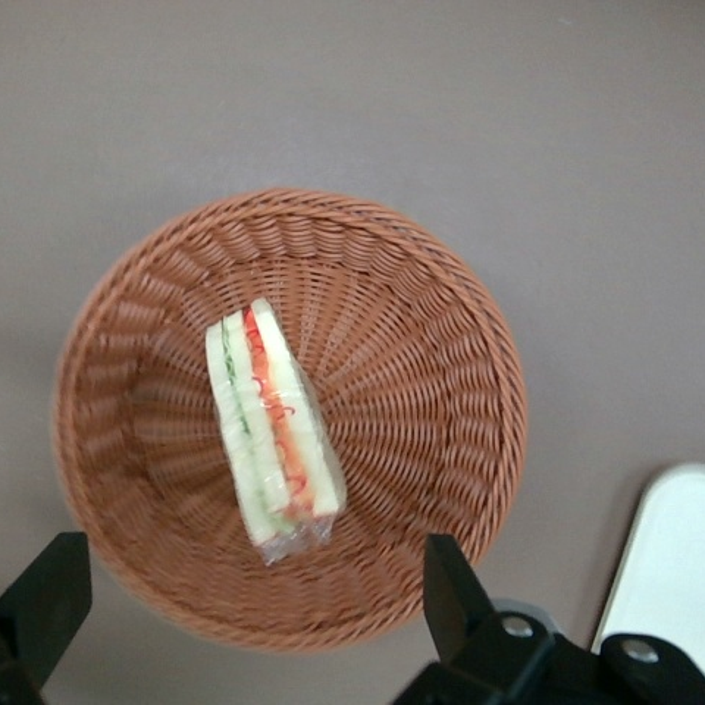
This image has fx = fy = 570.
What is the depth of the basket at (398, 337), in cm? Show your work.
True size: about 28.9 cm
Opposite edges: (113, 572), (463, 264)
Size in the image = sqrt((463 - 113)^2 + (572 - 264)^2) = 466 px
Distance = focal length * true size / size in the image = 570 * 28.9 / 466 = 35.3 cm
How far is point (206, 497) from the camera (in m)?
0.398
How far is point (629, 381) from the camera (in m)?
0.408
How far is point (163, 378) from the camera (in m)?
0.390
